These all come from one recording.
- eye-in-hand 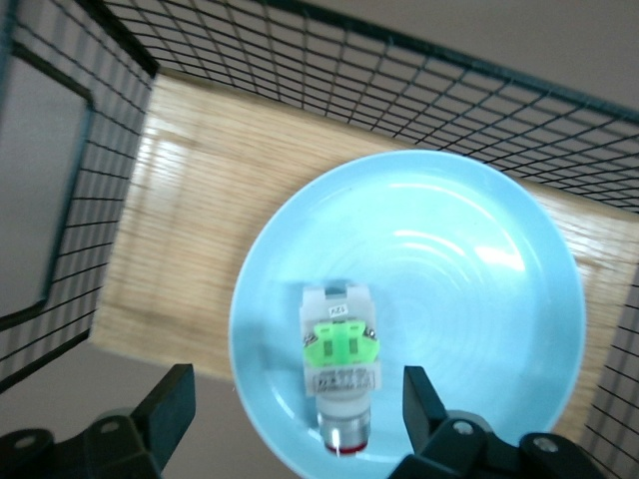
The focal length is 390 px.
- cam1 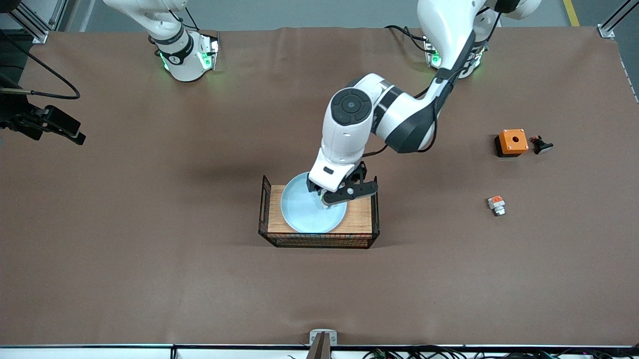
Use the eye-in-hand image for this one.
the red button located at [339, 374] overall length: 8.6 centimetres
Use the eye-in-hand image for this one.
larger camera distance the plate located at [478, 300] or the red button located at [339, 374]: the plate
